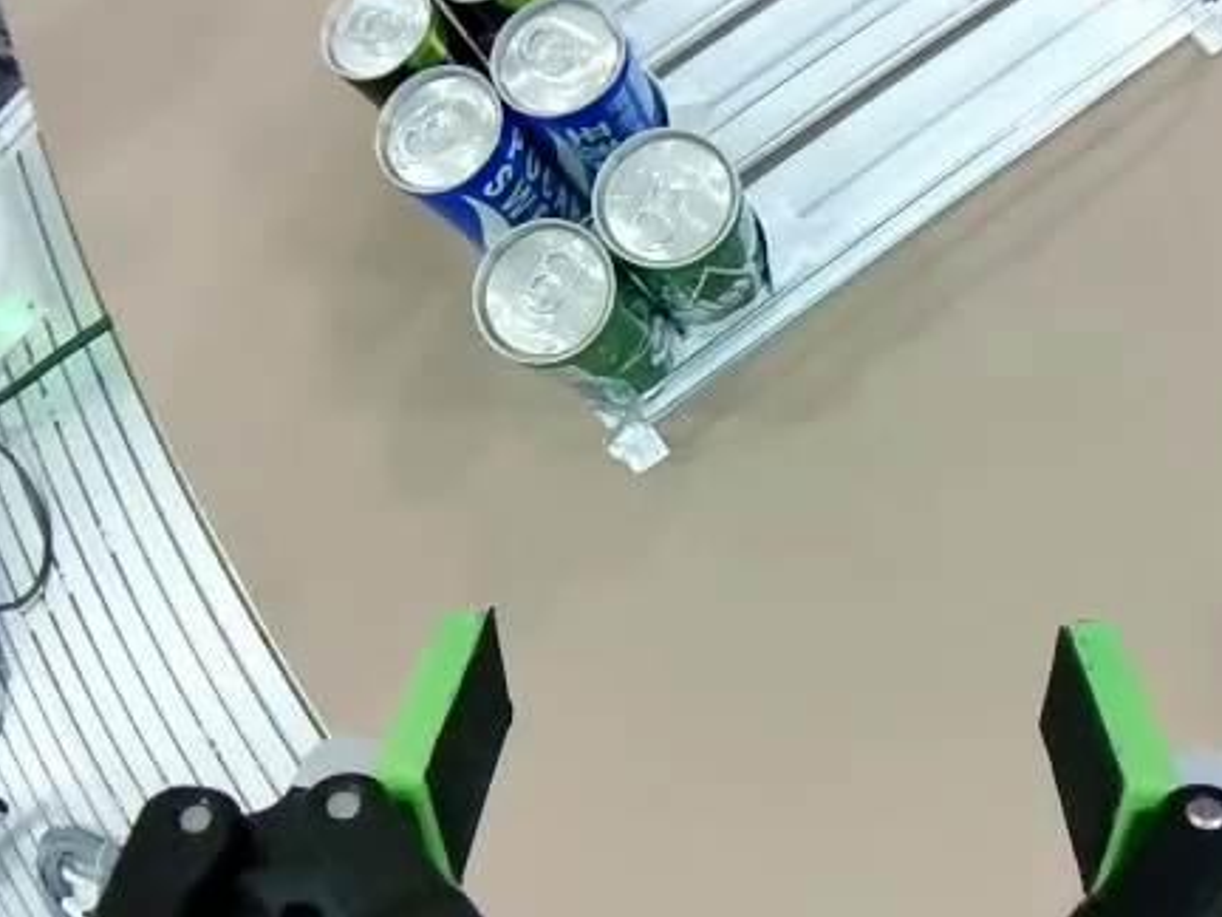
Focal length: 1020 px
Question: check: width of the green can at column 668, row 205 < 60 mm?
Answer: Yes

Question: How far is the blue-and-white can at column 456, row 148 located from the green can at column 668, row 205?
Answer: Roughly 85 mm

